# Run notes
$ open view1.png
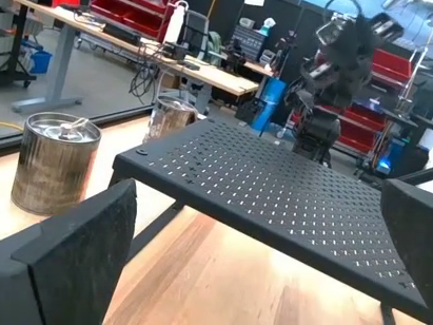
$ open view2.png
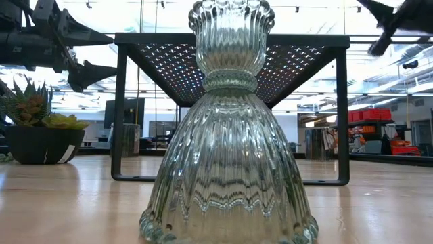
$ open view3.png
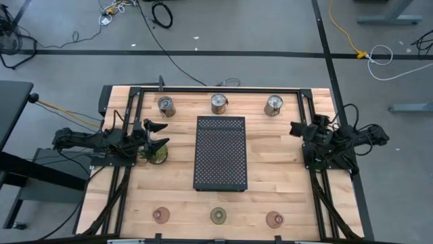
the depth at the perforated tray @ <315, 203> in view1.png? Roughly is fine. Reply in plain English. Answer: Looks like 11 in.
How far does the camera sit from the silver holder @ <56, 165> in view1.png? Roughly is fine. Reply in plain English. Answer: Approximately 14 in.
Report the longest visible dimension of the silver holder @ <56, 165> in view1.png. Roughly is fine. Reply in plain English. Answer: That's around 4 in.
